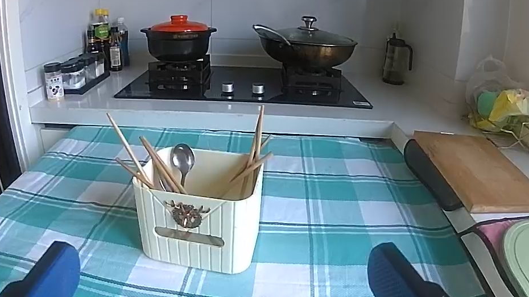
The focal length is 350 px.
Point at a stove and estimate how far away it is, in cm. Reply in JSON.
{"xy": [170, 82], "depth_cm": 110.6}
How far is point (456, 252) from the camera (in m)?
0.463
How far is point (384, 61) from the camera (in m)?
1.324
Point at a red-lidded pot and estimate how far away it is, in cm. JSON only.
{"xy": [176, 40], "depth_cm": 106.5}
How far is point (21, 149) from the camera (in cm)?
92.1
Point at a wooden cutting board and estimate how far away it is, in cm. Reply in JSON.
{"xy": [486, 182], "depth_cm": 51.3}
